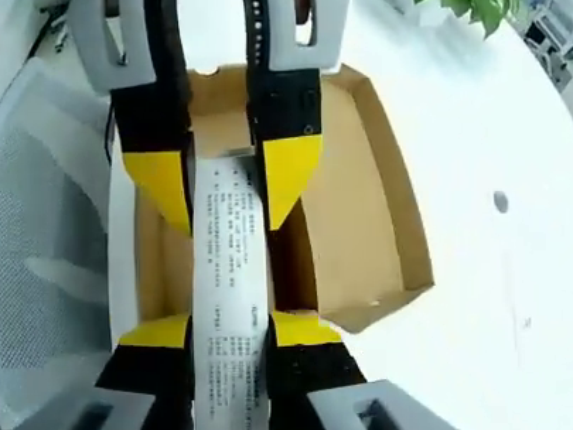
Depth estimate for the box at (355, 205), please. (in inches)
12.9 in

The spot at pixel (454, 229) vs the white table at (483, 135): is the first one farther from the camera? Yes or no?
no

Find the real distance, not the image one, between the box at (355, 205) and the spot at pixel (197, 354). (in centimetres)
26.0 cm

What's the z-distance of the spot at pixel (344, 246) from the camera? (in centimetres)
29.3 cm

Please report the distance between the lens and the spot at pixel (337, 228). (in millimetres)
296 mm

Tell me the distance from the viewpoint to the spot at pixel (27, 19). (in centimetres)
100.3 cm

